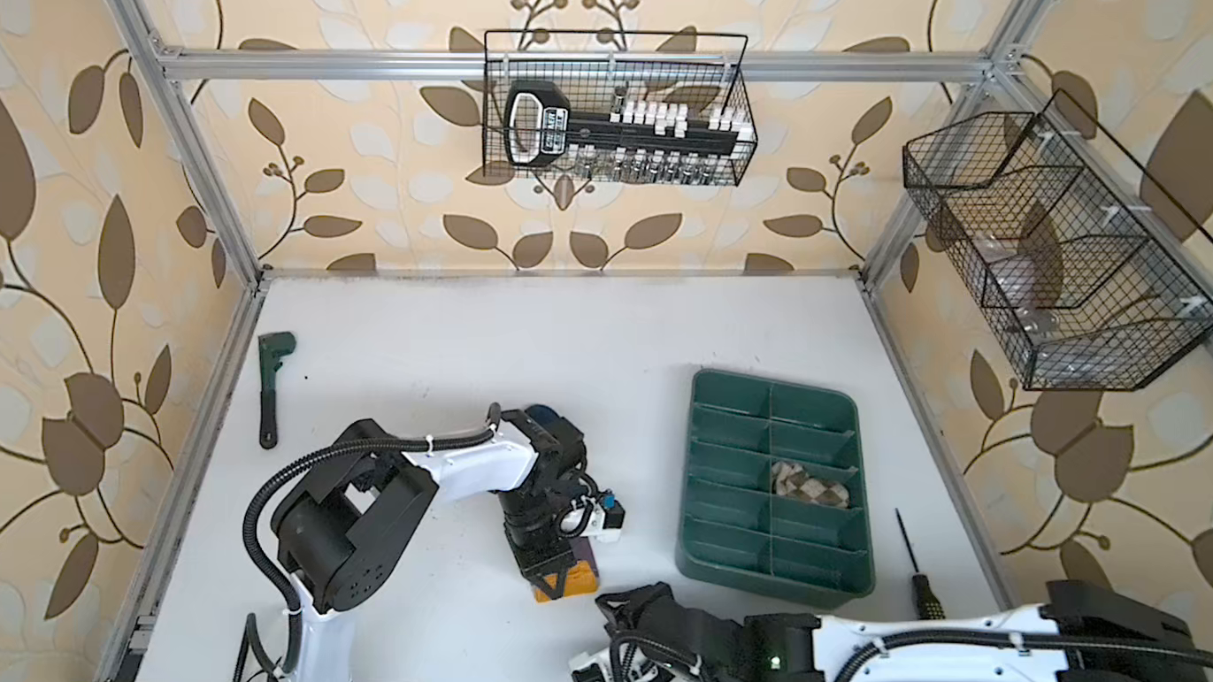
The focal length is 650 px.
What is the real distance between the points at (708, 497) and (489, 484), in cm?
39.3
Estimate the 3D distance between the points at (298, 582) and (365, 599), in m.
0.058
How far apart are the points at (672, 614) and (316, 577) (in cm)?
32.6
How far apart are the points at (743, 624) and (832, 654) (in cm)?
9.2
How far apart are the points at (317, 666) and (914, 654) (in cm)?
50.7
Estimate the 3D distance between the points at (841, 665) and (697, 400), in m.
0.448
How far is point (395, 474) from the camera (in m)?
0.543
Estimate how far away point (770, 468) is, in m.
0.910
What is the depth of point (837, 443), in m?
0.940
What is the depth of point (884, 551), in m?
0.888
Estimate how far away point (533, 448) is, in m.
0.667
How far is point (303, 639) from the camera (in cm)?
56.8
